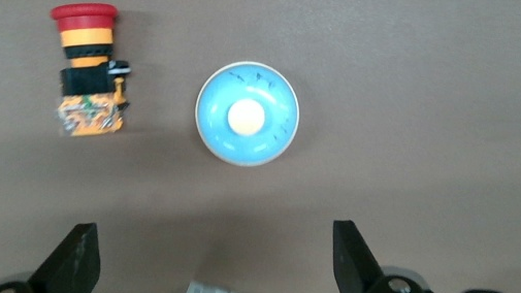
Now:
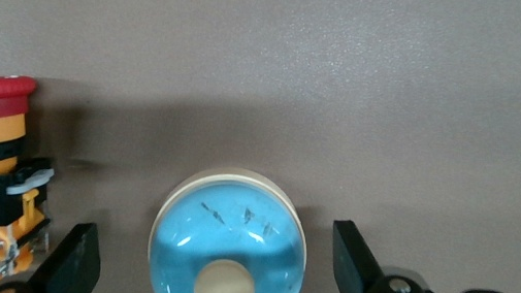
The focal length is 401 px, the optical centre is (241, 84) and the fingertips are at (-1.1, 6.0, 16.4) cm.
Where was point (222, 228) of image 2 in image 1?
[244, 84]
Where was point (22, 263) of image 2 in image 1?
[117, 122]
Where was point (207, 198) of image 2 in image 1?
[234, 70]
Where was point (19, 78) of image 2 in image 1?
[107, 5]
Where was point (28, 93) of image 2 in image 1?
[113, 16]
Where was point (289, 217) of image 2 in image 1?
[286, 82]
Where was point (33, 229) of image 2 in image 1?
[122, 103]
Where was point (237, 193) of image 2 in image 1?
[253, 67]
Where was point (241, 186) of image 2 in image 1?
[255, 65]
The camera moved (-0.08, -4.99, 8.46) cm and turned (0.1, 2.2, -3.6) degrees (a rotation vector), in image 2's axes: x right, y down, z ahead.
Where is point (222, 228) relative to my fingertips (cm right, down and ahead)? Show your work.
In image 1: (244, 84)
Lens distortion: small
Corrected for the turn = (244, 84) rotated by (-0.1, -2.2, 3.6) degrees = (229, 84)
Shift in y = 84 - 228 = -144 px
Pixels from centre = 84 - 84 = 0 px
Depth = (focal length × move down - pixels from centre × move ahead) / shift = (401 × (-4.99) - 0 × 8.46) / (-144) = (-2000.99 - 0) / (-144) = -2000.99 / (-144) = 13.9 cm
Right of the camera = (x - centre x) × depth / focal length = (222 - 241) × 13.9 / 401 = -0.7 cm
Down from the camera = (y - centre y) × depth / focal length = (228 - 84) × 13.9 / 401 = 5.0 cm
Offset = (right, down, depth) - fingertips = (-0.7, 5.0, 13.9) - (-1.1, 6.0, 16.4) = (0.4, -1.0, -2.5) cm
Between the fingers? maybe
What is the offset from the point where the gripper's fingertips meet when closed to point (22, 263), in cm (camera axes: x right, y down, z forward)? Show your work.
In image 1: (117, 122)
Lens distortion: small
Corrected for the turn = (117, 122) rotated by (-0.1, -2.2, 3.6) degrees = (98, 115)
Shift in y = 115 - 263 = -148 px
Pixels from centre = 115 - 84 = 31 px
Depth = (focal length × move down - pixels from centre × move ahead) / shift = (401 × (-4.99) - 31 × 8.46) / (-148) = (-2000.99 - 262.26) / (-148) = -2263.25 / (-148) = 15.3 cm
Right of the camera ≈ -8.5 cm
Down from the camera ≈ 6.9 cm
Offset = (right, down, depth) - fingertips = (-8.5, 6.9, 15.3) - (-1.1, 6.0, 16.4) = (-7.4, 0.9, -1.1) cm
Between the fingers? no
